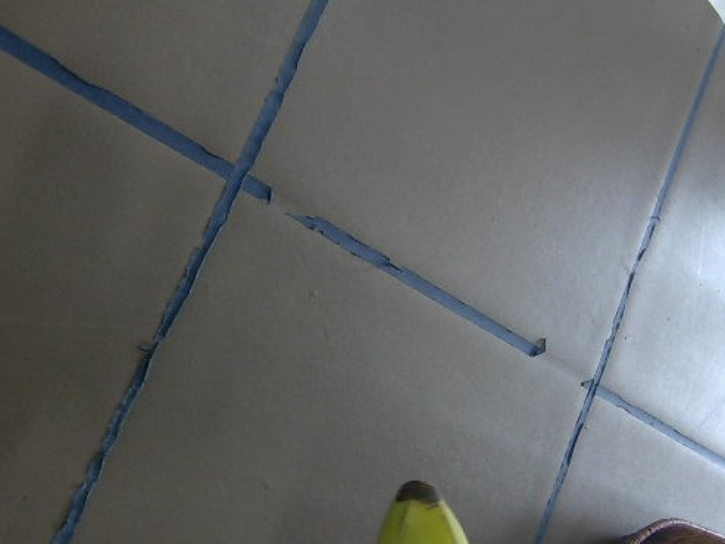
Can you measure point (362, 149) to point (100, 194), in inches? 6.7 in.
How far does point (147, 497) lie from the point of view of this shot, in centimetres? 39.3 cm.
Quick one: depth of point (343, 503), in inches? 18.6 in.
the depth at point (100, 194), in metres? 0.364 m.
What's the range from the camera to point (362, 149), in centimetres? 45.5 cm.
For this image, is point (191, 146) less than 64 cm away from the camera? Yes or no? Yes.
